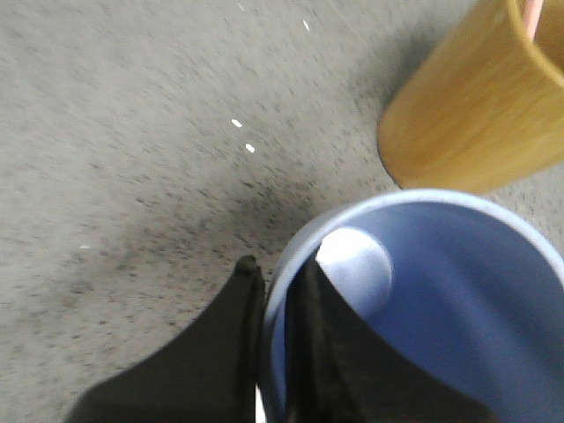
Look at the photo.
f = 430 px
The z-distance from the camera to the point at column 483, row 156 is 18.6 centimeters.
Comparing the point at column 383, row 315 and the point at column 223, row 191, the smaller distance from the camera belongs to the point at column 383, row 315.
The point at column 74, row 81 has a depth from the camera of 25.6 centimeters.
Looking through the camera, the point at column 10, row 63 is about 25.4 centimeters away.
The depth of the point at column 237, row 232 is 24.4 centimeters.
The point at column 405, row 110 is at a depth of 22.4 centimeters.
